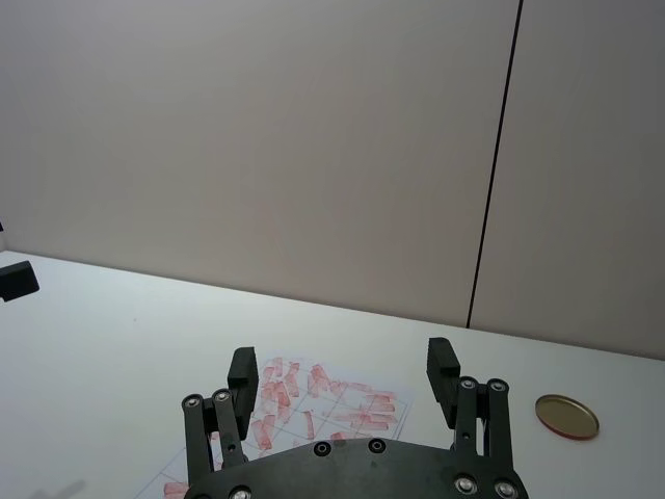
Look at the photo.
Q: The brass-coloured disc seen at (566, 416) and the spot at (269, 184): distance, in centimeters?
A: 50.6 centimeters
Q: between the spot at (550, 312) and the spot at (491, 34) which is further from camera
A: The spot at (550, 312)
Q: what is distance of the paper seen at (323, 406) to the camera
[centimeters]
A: 48.4 centimeters
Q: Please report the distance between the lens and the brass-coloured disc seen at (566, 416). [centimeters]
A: 47.1 centimeters
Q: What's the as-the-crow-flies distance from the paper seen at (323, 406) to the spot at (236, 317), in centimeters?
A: 23.3 centimeters
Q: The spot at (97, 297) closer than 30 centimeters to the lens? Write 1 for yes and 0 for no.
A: 0
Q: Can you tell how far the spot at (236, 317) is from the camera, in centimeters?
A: 65.1 centimeters
